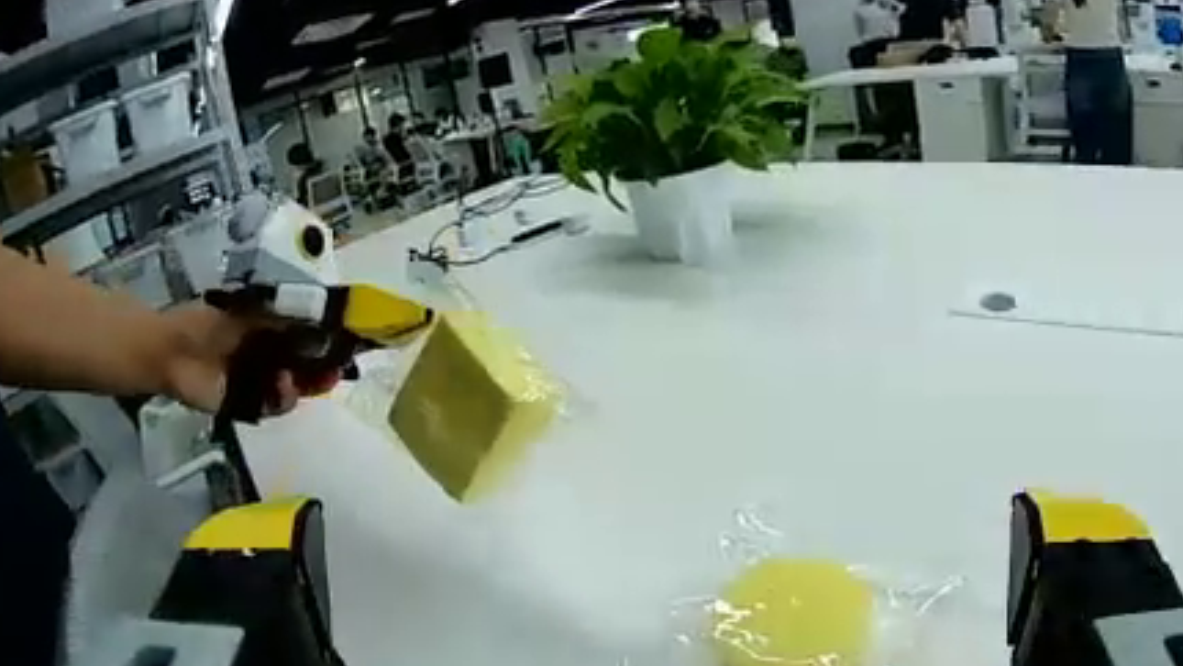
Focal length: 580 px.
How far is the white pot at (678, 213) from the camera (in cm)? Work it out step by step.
True size ≈ 13.2 cm
Opposite edges: (639, 228), (731, 211)
Size in the image = √((731 - 639)² + (228 - 211)²) = 94 px
Depth = focal length · true size / size in the image = 580 · 13.2 / 94 = 81.4 cm
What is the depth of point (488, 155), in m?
5.527
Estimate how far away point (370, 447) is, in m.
0.502
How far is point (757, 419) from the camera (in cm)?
44.6
